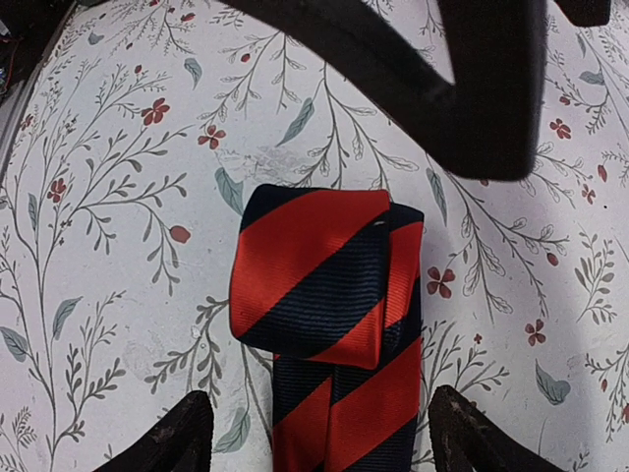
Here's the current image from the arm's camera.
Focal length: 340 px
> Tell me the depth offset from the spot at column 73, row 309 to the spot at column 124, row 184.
Around 2.2 cm.
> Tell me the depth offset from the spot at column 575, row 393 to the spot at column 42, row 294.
Around 2.2 cm.
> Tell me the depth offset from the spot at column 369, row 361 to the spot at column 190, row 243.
Around 5.8 cm.
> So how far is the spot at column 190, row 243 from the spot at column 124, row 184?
Around 5.6 cm.
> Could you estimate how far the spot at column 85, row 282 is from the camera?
Around 14.0 cm.
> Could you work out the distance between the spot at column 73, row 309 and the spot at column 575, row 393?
Around 25.2 cm.
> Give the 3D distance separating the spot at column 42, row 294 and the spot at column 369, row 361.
Around 17.0 cm.
